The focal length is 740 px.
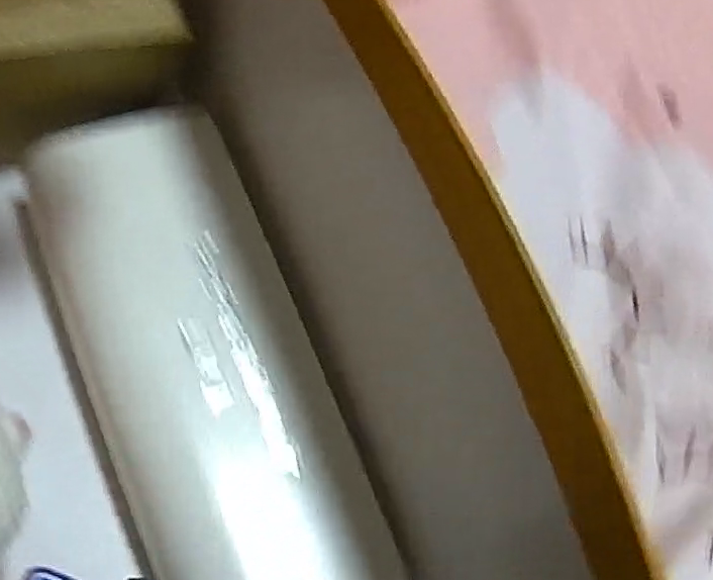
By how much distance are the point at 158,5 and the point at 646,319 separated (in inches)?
8.24

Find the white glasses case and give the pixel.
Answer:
(199,388)

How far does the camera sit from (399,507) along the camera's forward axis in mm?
214

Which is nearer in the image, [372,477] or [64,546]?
[64,546]

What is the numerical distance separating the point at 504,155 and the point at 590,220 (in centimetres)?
4.5

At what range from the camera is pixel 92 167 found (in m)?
0.219

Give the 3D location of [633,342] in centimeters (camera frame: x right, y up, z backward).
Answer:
(10.8, -1.7, -28.0)

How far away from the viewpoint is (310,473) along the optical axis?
0.677 feet

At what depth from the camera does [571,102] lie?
1.011ft

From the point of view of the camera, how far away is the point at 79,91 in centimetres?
22.0

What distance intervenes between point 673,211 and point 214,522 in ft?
0.731

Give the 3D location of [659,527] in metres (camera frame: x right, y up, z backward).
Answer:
(0.109, -0.079, -0.243)

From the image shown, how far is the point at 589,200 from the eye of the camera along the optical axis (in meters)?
0.299

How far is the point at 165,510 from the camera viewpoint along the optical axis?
0.188 m

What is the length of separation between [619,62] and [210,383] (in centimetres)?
24.5

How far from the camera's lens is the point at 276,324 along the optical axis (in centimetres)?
22.1
